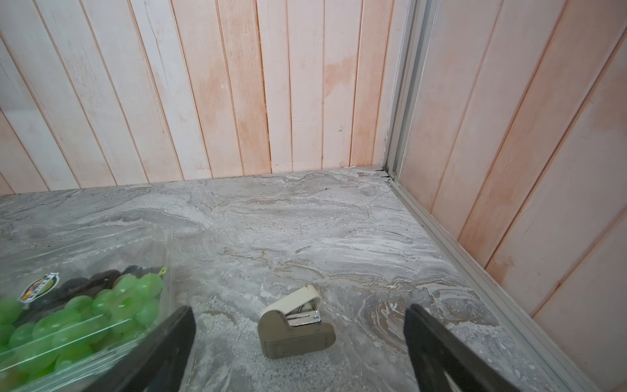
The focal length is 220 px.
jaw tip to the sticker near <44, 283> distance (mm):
277
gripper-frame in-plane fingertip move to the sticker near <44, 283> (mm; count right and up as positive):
[-250, -80]
